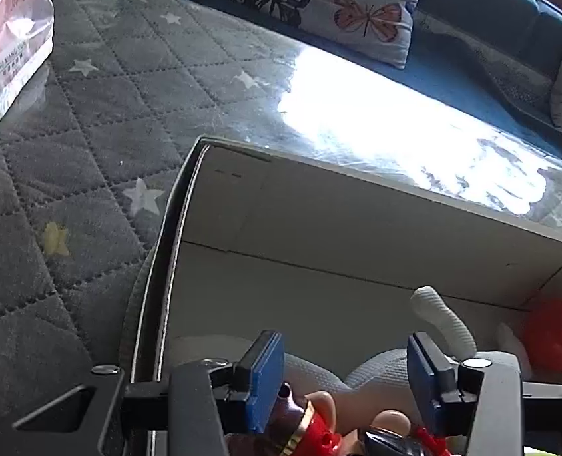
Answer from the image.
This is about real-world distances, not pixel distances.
distance from pixel <31, 88> to pixel <117, 236>: 0.14 m.
nearer of pixel <113, 327> and pixel <68, 54>: Pixel <113, 327>.
lens-to-pixel <152, 339> distance: 0.15 m.
distance pixel <68, 54> to pixel <113, 327>: 0.23 m.
pixel <31, 88> z distance from camera: 0.30 m.
pixel <117, 236> camera depth: 0.25 m.
further back: pixel <157, 26> or pixel <266, 215>: Pixel <157, 26>.
distance pixel <266, 215> to pixel <157, 26>: 0.27 m.
